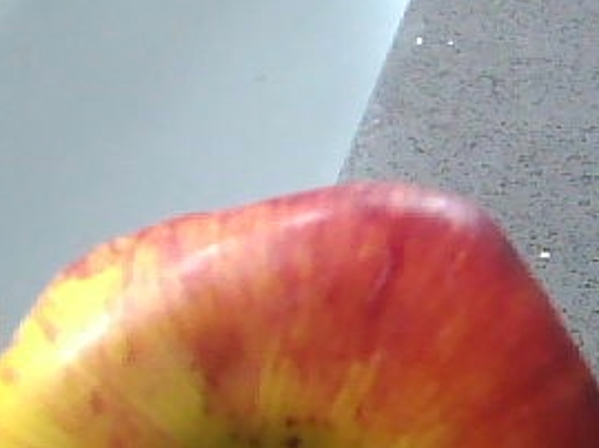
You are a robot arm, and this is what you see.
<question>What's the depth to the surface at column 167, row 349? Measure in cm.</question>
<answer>10.0 cm</answer>
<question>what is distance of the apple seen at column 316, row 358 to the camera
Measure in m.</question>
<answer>0.100 m</answer>
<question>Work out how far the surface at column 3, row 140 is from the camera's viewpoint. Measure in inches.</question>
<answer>78.1 in</answer>
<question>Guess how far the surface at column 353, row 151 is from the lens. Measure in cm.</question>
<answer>68.4 cm</answer>
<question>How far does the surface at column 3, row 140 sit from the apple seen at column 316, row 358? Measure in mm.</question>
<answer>1964 mm</answer>
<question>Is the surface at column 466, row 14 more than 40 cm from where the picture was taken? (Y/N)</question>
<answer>Y</answer>
